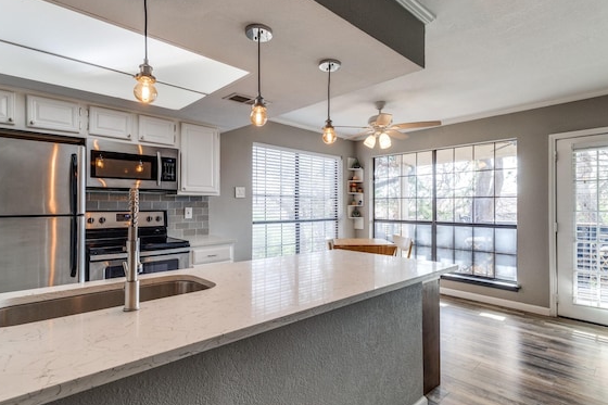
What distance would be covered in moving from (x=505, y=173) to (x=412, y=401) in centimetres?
324

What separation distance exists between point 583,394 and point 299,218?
3471 mm

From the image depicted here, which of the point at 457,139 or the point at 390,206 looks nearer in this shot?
the point at 457,139

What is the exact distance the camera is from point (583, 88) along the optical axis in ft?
10.7

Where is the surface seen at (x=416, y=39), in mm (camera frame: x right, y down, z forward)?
(675, -975, 1976)

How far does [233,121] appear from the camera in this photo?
346 cm

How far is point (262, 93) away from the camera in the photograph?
2590 millimetres

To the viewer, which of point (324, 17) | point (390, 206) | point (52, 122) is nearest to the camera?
point (324, 17)

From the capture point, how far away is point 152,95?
5.09 ft

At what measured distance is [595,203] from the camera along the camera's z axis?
11.1 feet

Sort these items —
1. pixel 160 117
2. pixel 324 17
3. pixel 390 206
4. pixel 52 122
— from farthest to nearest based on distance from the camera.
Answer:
pixel 390 206 > pixel 160 117 > pixel 52 122 > pixel 324 17

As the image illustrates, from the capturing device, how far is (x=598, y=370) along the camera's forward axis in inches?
98.1

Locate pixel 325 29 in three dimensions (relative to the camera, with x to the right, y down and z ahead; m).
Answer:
(0.11, -0.86, 1.66)

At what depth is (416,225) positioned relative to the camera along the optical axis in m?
5.00

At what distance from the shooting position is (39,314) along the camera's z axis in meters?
1.33

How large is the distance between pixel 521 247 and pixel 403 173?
190 cm

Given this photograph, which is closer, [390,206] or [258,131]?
[258,131]

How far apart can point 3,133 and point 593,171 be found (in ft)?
17.2

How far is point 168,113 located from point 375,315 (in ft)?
8.67

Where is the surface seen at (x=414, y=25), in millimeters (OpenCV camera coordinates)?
(653, -1045, 1948)

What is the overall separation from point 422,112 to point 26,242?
13.4 feet

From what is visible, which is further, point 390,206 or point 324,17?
point 390,206

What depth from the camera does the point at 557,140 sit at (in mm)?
3621
